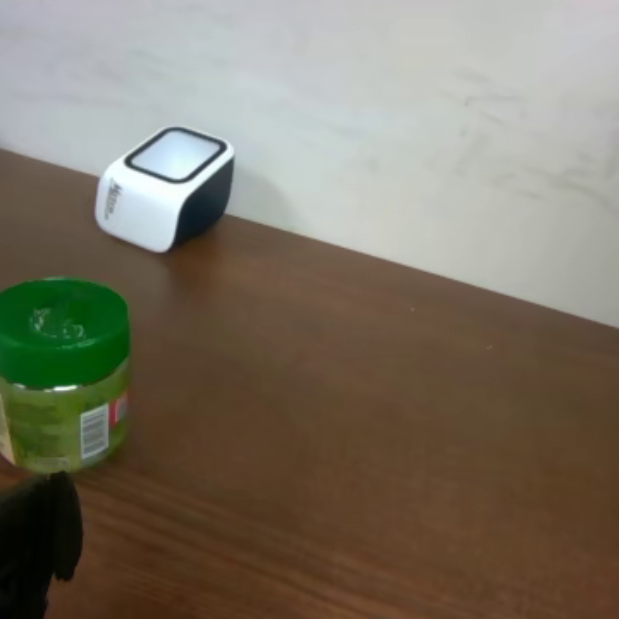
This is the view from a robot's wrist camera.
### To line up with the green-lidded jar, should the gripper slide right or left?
left

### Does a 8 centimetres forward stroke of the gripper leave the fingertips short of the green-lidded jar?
Yes

